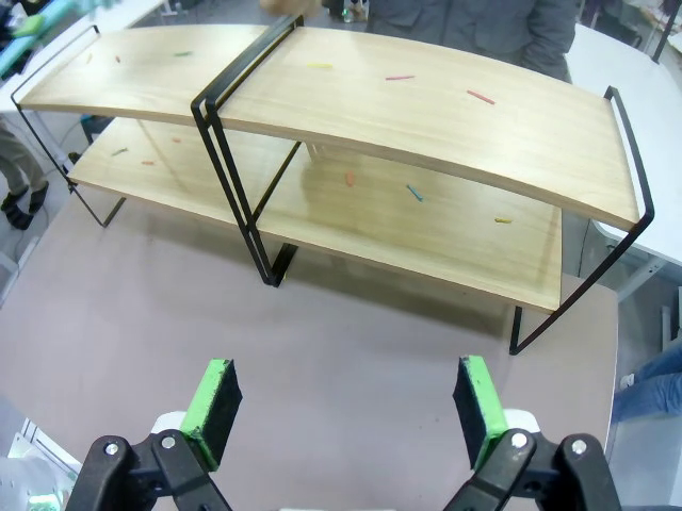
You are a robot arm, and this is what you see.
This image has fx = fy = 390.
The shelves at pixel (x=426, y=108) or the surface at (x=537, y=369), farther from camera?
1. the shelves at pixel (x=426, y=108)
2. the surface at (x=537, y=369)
2.
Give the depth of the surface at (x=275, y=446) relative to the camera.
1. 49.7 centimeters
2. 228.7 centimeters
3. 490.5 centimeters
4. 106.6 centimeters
1.
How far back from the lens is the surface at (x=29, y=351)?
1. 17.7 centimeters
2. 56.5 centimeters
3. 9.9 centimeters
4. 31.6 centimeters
2.
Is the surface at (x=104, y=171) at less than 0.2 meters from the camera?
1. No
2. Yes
1.
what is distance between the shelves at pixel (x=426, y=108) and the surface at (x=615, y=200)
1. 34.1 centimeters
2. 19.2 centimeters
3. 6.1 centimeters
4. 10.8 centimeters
2.
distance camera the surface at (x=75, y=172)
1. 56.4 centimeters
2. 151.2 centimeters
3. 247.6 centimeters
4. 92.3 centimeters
1.
